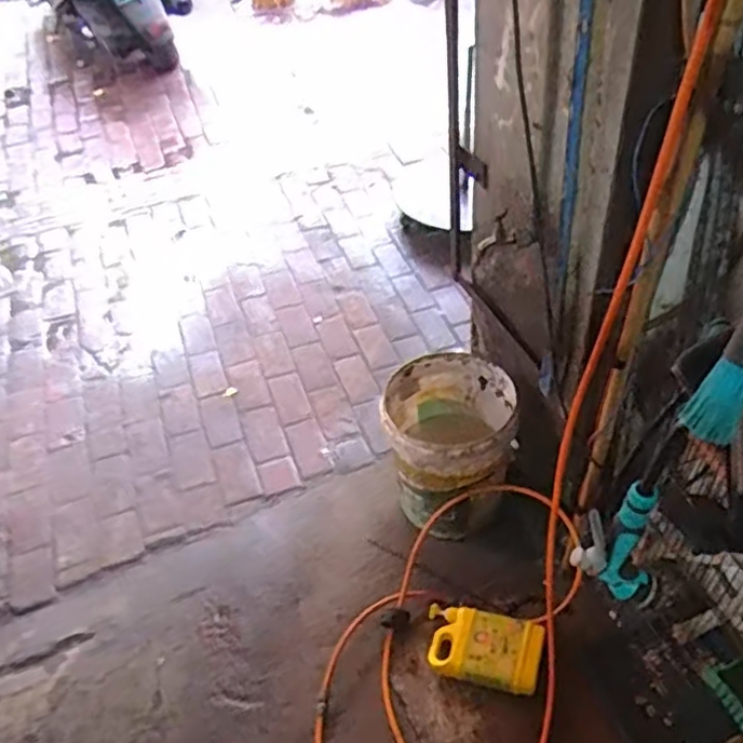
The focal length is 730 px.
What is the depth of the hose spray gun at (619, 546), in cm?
91.0
